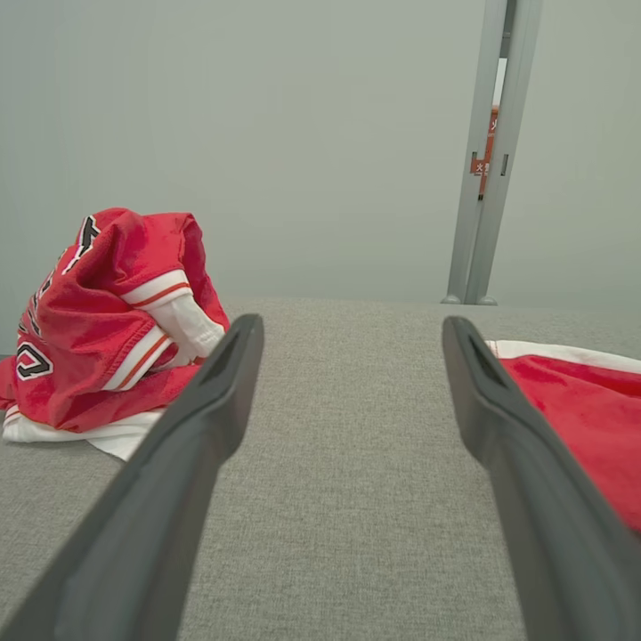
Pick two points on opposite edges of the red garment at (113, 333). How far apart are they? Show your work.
True size ≈ 17.9 cm
Edges: (50, 426), (193, 219)
Size in the image = √((193 − 50)² + (426 − 219)²) = 252 px
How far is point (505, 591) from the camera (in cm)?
21.1
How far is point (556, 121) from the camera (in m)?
0.688
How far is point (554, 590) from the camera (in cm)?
5.6
